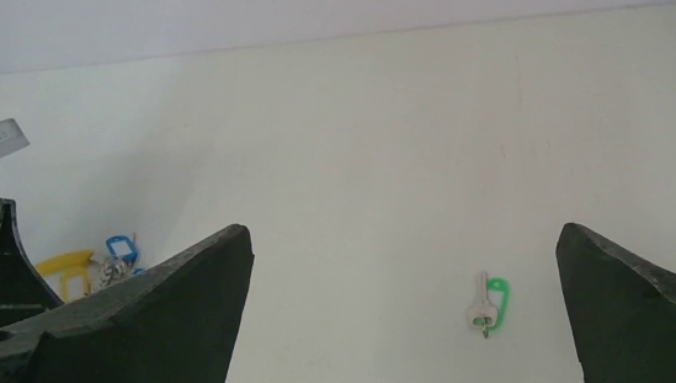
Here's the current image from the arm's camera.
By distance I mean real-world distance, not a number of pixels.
Pixel (x=381, y=133) and pixel (x=608, y=329) are 510 millimeters apart.
Pixel (x=381, y=133) sits 607 millimeters from the camera.
Seen from the camera, pixel (x=372, y=31) lies at a depth of 760 millimeters.
In terms of distance to the camera, between pixel (x=608, y=329) and pixel (x=530, y=137) the larger belongs to pixel (x=530, y=137).
Pixel (x=32, y=345) and pixel (x=624, y=47) sit about 685 millimeters from each other.
